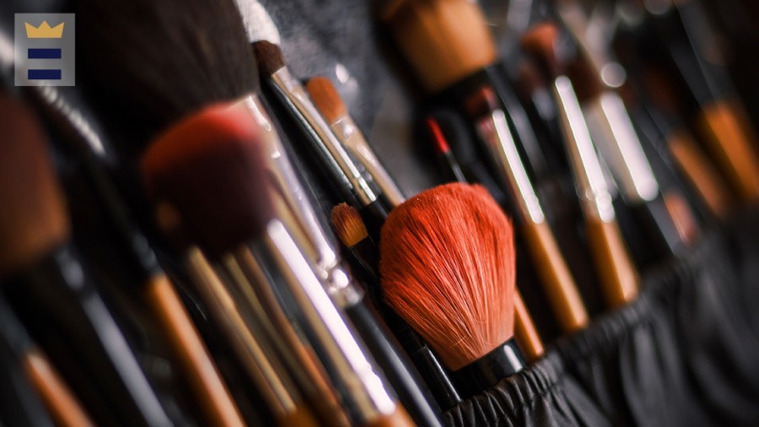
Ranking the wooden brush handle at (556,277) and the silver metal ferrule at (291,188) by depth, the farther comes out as the wooden brush handle.
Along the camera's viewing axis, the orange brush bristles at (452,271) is 20.3 centimeters out.
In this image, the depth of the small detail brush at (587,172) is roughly 26.4 centimeters.
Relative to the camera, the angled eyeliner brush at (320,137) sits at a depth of 22.0 centimeters.
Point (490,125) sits 25.4 centimeters from the camera.
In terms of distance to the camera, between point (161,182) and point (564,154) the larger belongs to point (564,154).
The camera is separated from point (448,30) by 25.2 centimeters.
